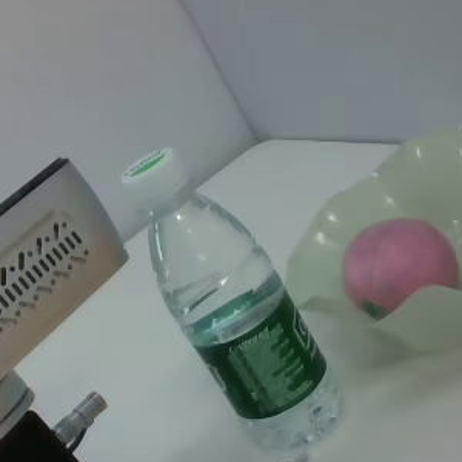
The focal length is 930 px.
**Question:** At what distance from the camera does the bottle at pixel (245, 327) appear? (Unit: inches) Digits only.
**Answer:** 19.1

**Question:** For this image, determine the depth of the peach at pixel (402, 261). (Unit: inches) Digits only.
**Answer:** 20.9

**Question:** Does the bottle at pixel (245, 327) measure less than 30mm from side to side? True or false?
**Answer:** False

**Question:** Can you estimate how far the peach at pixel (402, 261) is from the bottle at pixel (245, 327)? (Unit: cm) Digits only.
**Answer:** 10.9

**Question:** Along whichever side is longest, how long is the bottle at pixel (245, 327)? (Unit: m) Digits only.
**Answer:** 0.183

